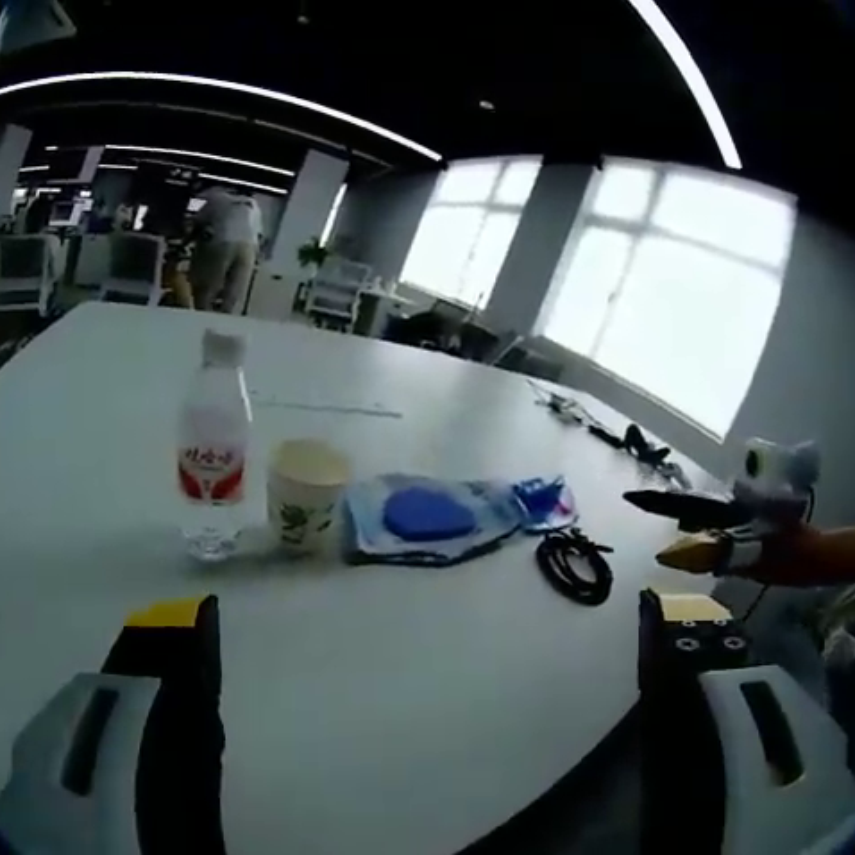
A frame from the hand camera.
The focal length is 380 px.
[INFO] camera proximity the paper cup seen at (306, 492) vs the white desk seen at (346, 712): white desk
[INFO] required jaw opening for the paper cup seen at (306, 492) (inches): 2.3
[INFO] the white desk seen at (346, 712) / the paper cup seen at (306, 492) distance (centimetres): 15.9
